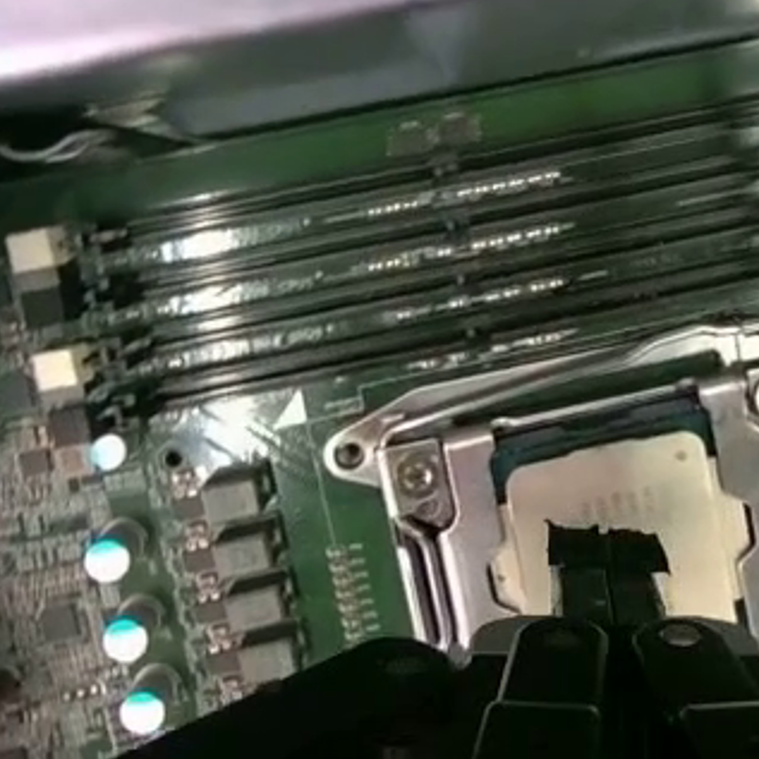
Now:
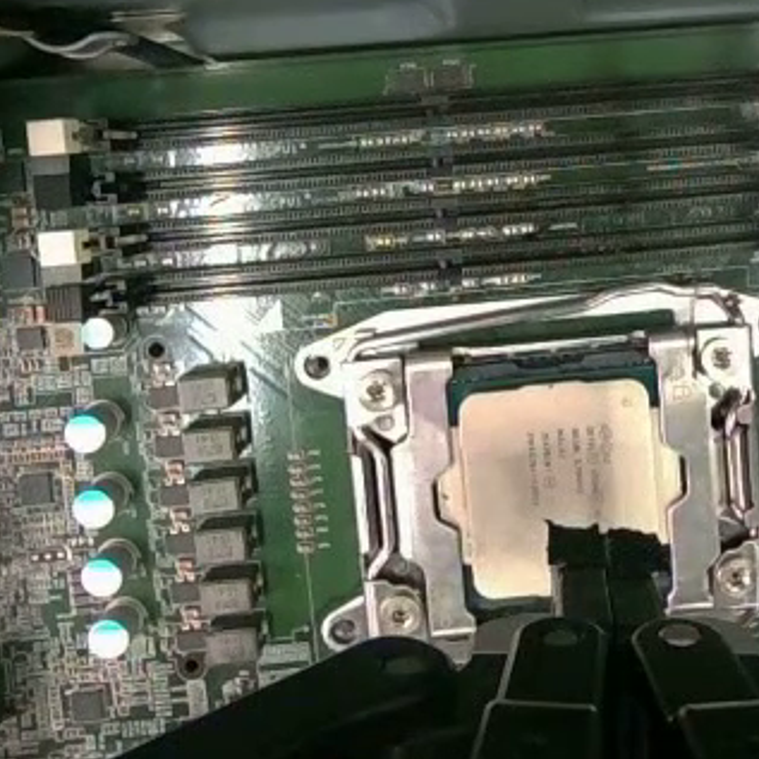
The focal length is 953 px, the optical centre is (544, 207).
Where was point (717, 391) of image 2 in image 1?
out of view
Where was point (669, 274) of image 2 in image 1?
[710, 313]
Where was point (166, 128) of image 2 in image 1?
[157, 221]
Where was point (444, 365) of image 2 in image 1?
[484, 438]
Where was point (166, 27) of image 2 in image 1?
[145, 112]
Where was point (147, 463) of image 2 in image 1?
[177, 580]
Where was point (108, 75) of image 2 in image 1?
[89, 170]
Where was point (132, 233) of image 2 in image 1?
[134, 339]
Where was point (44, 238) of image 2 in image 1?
[39, 359]
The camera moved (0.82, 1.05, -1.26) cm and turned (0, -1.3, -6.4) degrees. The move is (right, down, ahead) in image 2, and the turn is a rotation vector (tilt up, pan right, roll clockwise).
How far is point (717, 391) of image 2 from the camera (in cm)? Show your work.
In image 1: out of view, so can't triangulate
Depth ≈ 19.6 cm
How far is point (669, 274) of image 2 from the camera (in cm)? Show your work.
In image 1: (710, 313)
Lens distortion: small
With the camera's turn undone = (710, 313) rotated by (0, 1.3, 6.4) degrees = (719, 333)
Disparity in y = 333 − 274 = 59 px
Pixels from centre = 333 − 207 = 126 px
Depth = (focal length × move down − pixels from centre × move ahead) ÷ disparity = (953 × 1.05 − 126 × (-1.26)) ÷ 59 = (1000.65 − (-158.76)) ÷ 59 = 1159.41 ÷ 59 = 19.7 cm
